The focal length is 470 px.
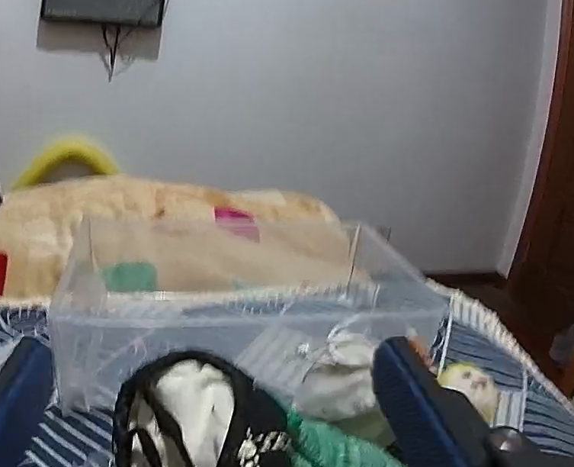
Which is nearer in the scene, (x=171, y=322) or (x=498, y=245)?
(x=171, y=322)

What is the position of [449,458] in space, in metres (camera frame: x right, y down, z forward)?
(0.032, 0.042, 0.077)

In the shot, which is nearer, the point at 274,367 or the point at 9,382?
the point at 9,382

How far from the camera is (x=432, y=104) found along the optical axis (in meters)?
1.91

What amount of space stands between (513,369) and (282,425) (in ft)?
0.83

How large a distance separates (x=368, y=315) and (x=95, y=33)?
4.718ft

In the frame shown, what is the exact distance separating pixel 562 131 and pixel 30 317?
94.28 inches

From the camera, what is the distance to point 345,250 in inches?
17.63

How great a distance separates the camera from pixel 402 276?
36.3cm

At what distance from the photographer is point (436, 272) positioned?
2277 millimetres

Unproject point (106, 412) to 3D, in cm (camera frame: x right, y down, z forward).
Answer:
(-11.0, 11.4, 26.5)

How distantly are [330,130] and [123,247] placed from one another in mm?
1482

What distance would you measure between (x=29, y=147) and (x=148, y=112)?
1.415 feet

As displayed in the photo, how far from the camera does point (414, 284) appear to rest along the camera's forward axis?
1.136 feet

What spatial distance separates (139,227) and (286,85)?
4.516 ft

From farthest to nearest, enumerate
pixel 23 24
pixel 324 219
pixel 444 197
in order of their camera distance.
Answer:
pixel 444 197 > pixel 23 24 > pixel 324 219

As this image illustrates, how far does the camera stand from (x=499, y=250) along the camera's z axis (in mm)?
2411

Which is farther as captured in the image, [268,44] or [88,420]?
[268,44]

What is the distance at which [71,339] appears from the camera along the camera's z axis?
238mm

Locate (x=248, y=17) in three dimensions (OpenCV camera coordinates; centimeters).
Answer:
(-11.8, -74.9, 151.1)

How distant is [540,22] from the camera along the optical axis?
6.547 ft

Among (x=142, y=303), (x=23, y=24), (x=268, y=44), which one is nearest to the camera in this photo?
(x=142, y=303)

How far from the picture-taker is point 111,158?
151.6 cm
